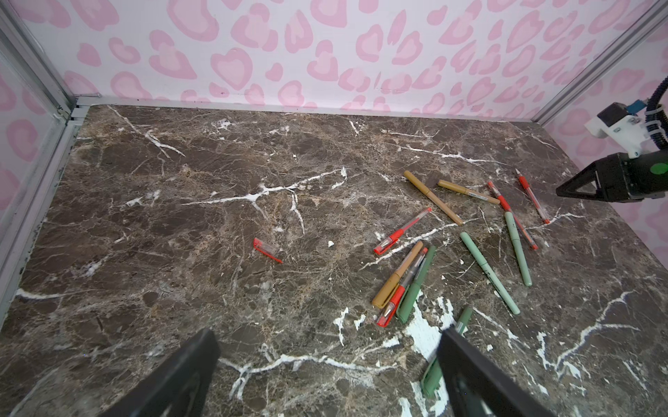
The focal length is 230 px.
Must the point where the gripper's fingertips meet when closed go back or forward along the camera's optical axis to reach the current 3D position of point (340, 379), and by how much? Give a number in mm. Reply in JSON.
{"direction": "forward", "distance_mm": 186}

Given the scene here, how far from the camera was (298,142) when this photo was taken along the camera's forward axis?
45.9 cm

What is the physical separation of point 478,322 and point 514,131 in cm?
55.9

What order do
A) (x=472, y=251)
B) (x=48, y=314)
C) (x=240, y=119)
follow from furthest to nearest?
(x=240, y=119), (x=472, y=251), (x=48, y=314)

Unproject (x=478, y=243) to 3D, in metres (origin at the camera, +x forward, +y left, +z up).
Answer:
(0.429, -0.282, -0.061)

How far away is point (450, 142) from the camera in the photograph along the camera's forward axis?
56.5 cm

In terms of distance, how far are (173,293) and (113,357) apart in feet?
0.24

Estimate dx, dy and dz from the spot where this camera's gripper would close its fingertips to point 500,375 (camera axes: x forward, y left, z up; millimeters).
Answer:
(-27, -51, 6)

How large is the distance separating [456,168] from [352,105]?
0.28 m

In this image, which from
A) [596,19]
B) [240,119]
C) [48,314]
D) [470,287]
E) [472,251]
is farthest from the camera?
[596,19]

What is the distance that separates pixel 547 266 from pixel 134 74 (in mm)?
827

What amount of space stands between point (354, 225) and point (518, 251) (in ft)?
1.03

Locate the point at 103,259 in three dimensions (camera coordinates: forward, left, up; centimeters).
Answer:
(29.0, 27.5, -5.9)

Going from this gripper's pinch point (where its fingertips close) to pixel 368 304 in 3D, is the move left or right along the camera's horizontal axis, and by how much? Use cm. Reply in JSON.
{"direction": "right", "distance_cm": 6.3}

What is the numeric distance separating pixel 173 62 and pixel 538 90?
902 mm

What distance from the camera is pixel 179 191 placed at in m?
0.36

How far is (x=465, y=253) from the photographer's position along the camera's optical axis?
0.41 meters

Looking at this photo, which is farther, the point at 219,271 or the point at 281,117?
the point at 281,117

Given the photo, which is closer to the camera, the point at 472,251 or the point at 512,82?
the point at 472,251

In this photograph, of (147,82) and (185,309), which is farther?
(147,82)

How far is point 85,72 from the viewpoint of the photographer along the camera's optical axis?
1.314 feet

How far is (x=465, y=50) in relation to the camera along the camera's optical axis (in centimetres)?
51.5

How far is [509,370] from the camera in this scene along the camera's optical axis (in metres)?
0.33

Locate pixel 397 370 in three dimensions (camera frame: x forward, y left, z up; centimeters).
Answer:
(29.8, -9.2, -19.4)

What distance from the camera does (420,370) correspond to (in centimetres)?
30.4

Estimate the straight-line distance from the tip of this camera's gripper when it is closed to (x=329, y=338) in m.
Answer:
0.23

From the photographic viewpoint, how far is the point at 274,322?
29.5 centimetres
